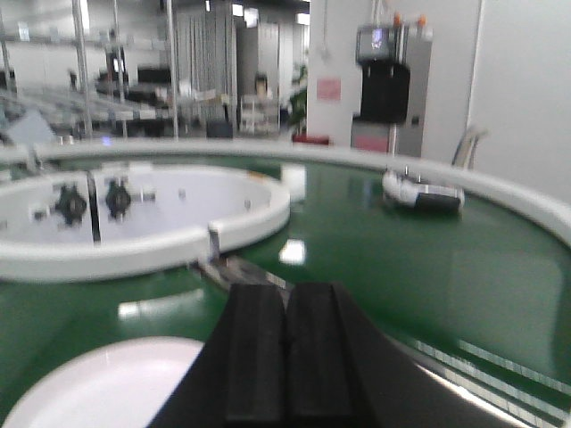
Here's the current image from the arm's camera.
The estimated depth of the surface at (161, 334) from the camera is 47.6 cm.
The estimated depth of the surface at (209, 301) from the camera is 54.7 cm.
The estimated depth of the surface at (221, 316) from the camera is 10.1 cm.
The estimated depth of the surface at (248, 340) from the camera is 9.0 cm.
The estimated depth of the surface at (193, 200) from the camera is 111.9 cm.
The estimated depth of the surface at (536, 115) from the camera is 275.4 cm.
